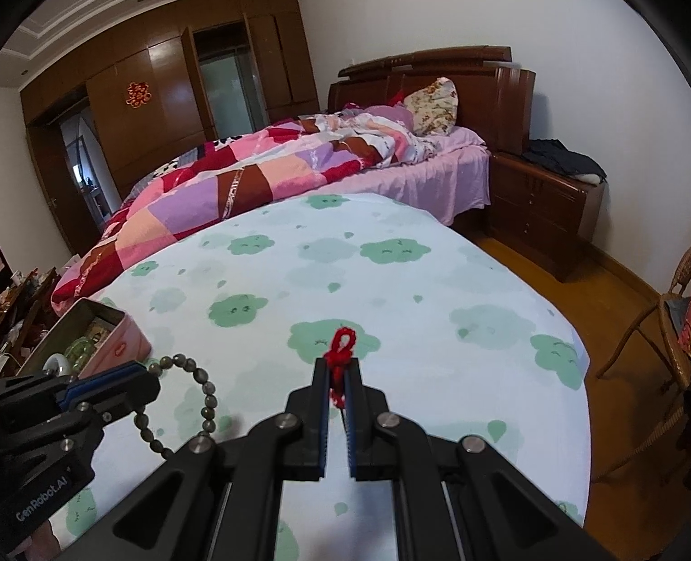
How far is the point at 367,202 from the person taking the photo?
378mm

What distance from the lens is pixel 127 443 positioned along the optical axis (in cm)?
14.0

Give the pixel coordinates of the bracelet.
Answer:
[205,395]

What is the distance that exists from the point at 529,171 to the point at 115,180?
3.635 m

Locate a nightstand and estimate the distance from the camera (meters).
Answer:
(545,205), 0.943 meters

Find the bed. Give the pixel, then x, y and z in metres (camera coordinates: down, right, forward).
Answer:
(268, 169), at (-0.396, -0.266, 0.899)

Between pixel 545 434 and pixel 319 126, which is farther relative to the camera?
pixel 319 126

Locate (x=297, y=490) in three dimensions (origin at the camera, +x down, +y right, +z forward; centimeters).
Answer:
(11.6, -2.5, 11.9)

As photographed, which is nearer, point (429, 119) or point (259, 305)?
point (259, 305)

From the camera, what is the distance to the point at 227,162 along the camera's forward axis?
994 millimetres

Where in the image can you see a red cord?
[338, 350]

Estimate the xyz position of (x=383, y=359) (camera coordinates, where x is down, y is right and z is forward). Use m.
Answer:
(0.054, 0.026, 0.184)

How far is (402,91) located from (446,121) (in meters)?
0.527

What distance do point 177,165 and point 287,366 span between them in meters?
1.957

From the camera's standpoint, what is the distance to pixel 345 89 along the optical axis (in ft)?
6.930

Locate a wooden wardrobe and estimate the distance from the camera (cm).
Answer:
(159, 101), 203.1 cm

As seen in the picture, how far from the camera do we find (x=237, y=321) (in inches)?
9.36

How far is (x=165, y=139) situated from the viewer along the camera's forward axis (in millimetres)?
2295

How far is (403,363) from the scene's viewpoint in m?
0.178

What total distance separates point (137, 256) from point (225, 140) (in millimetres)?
1515

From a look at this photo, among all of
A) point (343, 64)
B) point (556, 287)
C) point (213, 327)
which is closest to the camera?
point (213, 327)

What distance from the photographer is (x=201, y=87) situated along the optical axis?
2.047 m
